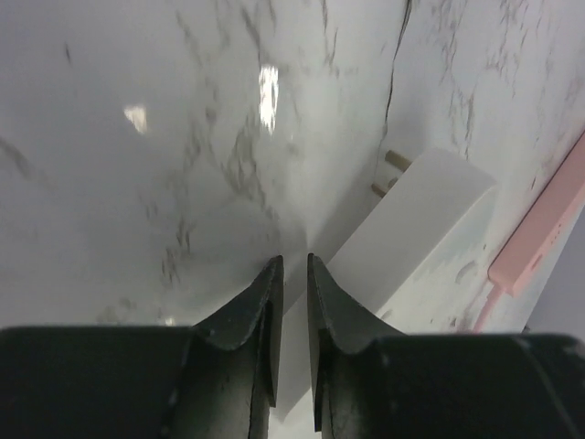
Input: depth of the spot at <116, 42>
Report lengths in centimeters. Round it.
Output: Approximately 8cm.
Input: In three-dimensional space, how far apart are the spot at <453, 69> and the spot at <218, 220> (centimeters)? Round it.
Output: They're about 14cm apart.
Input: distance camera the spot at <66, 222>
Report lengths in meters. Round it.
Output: Looks like 0.09m.
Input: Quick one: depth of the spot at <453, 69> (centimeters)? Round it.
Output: The camera is 18cm from the spot at <453, 69>.
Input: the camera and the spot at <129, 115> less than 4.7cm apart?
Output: No
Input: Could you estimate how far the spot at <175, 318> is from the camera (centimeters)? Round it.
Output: It's roughly 13cm from the lens.
